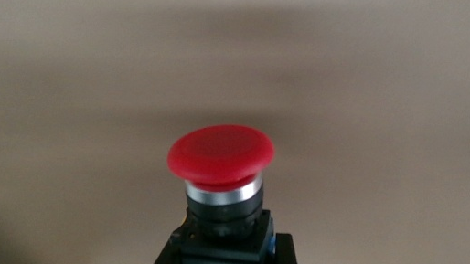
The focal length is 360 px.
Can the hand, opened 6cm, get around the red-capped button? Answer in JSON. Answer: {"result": true}
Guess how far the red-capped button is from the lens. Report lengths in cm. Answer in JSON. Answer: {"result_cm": 12.4}
